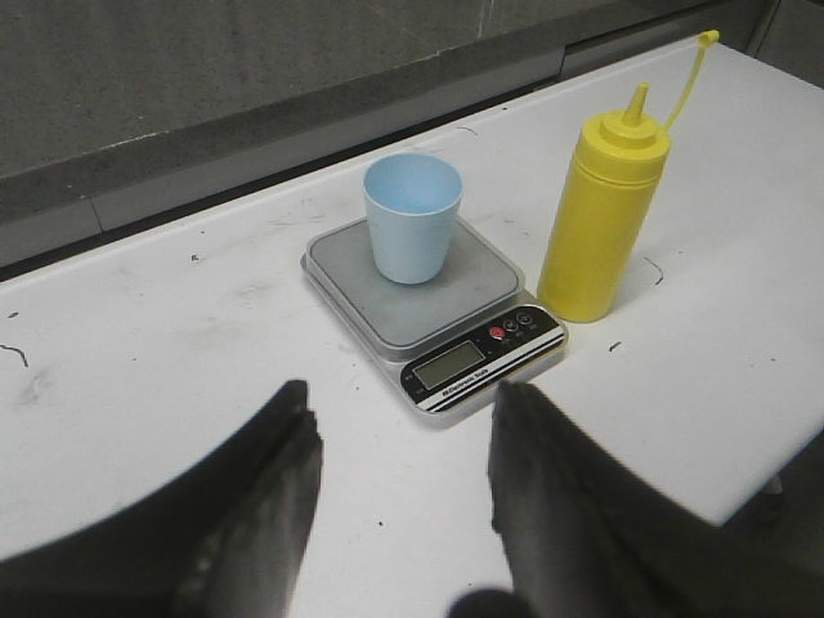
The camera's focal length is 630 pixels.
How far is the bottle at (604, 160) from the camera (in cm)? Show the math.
Actual size ≈ 6.1 cm
Endpoints: (575, 149), (658, 182)
Apparent size = √((658 - 575)² + (182 - 149)²) = 89 px
Depth = focal length × actual size / apparent size = 630 × 6.1 / 89 = 43.2 cm
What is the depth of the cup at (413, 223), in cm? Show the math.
Actual size ≈ 10.1 cm
Endpoints: (413, 153), (413, 283)
Apparent size = 283 - 153 = 130 px
Depth = focal length × actual size / apparent size = 630 × 10.1 / 130 = 48.9 cm
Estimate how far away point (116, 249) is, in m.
0.579
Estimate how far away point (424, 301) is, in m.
0.493
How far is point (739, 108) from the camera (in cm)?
81.1
